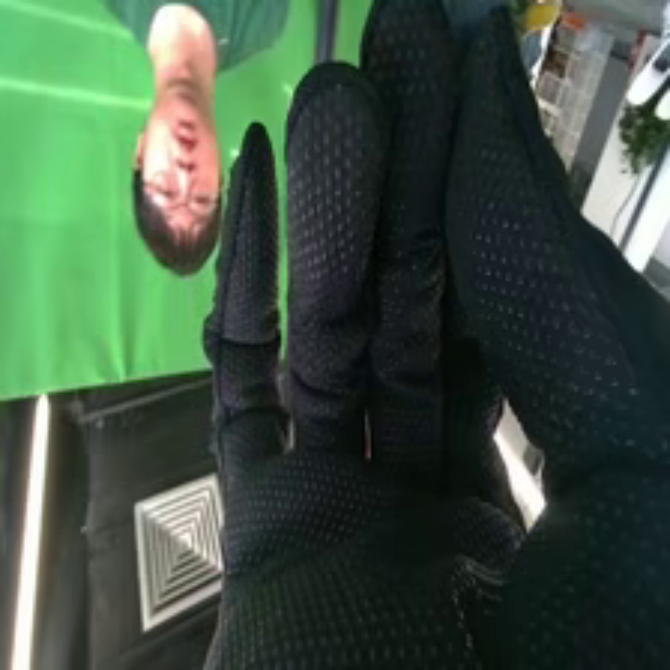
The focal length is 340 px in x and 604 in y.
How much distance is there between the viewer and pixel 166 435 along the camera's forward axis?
2.75 m

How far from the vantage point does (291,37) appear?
3.713ft

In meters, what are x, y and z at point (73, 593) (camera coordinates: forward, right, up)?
(2.105, -1.667, -0.924)

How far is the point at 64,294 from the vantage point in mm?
1145

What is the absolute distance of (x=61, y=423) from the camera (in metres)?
2.64

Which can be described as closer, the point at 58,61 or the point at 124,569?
the point at 58,61

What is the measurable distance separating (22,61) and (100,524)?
6.493ft

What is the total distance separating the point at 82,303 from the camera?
3.888 feet

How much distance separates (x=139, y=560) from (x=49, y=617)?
1.613 feet

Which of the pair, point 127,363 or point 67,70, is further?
point 127,363

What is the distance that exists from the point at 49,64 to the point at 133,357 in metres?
0.63

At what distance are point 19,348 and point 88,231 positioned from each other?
31.5 centimetres

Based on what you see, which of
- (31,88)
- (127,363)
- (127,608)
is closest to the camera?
(31,88)

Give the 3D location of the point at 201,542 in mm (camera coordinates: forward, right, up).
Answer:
(2295, -931, -807)

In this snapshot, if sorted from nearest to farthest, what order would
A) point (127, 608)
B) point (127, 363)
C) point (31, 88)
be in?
point (31, 88) < point (127, 363) < point (127, 608)

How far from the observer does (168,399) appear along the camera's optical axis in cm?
291.8

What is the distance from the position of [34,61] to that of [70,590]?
6.465 feet

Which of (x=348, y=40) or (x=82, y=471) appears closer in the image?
(x=348, y=40)

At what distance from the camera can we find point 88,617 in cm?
205.3

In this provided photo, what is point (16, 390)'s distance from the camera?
45.35 inches

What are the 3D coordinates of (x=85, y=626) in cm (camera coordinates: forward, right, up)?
(203.2, -153.6, -100.4)

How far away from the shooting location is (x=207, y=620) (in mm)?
2085

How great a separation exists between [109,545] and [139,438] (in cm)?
55.2
